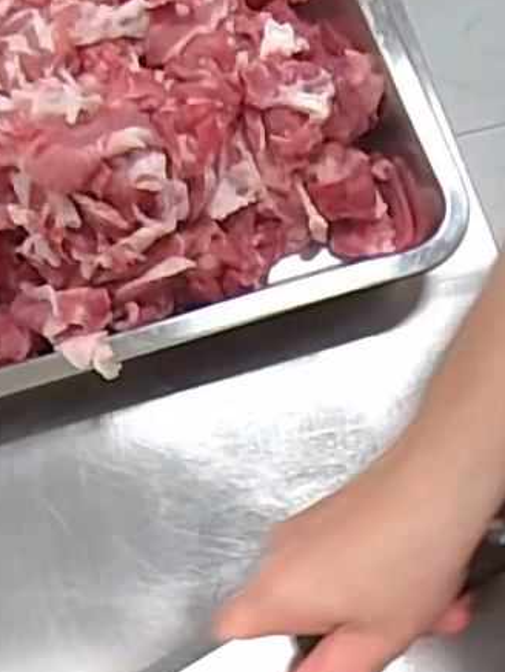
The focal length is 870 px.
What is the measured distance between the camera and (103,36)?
0.382m

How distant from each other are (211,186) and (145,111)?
1.73 inches

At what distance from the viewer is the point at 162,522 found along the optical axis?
1.323ft

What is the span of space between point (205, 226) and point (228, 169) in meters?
0.031

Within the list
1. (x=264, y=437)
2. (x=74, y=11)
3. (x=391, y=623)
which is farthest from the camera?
(x=264, y=437)

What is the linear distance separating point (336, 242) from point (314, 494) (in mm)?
125

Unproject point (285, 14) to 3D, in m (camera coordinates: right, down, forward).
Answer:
(0.016, -0.172, 0.474)

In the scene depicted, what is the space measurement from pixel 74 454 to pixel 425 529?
0.570ft

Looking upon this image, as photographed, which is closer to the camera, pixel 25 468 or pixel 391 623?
pixel 391 623

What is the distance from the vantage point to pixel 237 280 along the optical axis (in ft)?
1.336

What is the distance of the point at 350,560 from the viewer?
314 mm

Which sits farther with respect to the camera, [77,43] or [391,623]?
[77,43]

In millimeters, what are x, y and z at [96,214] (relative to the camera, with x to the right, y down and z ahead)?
(-65, -50, 357)

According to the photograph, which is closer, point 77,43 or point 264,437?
point 77,43

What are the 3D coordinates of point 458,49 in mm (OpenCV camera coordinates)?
(330, -466, 1474)

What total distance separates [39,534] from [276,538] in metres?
0.121

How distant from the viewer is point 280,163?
416 mm

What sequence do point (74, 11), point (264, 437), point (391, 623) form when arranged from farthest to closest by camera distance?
point (264, 437) > point (74, 11) > point (391, 623)

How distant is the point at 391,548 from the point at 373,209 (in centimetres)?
18.5

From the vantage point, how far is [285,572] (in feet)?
1.070

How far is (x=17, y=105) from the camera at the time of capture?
1.175 feet

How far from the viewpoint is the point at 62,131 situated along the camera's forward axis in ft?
1.137

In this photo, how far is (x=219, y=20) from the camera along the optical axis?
415 mm
